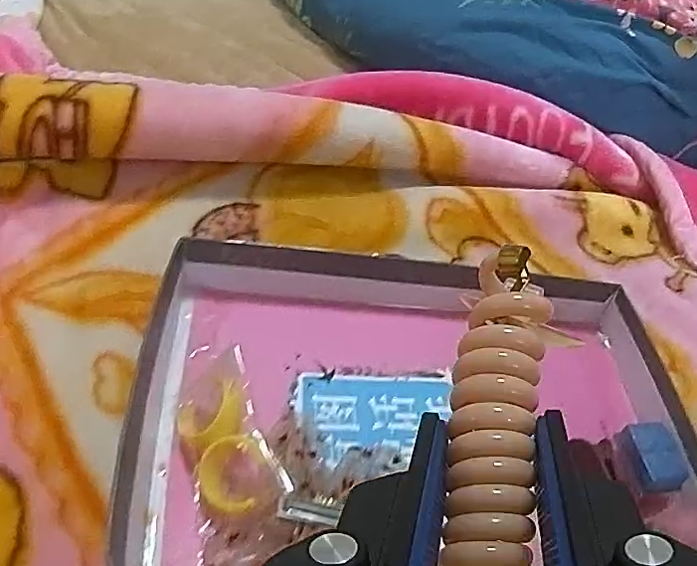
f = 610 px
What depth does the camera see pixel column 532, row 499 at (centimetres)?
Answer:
approx. 10.2 cm
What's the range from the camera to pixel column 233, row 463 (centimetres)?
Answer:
approx. 27.5 cm
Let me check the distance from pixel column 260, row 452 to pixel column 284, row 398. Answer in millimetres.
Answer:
approx. 67 mm
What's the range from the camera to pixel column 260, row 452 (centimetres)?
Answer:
approx. 27.3 cm
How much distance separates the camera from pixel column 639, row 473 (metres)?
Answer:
approx. 0.301 m
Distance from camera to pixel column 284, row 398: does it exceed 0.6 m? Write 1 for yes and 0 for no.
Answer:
0
